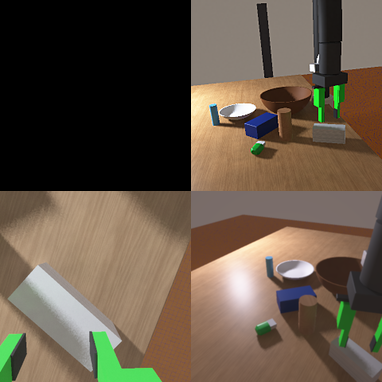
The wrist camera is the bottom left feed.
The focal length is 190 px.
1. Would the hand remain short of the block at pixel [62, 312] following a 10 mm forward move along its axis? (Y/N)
Y
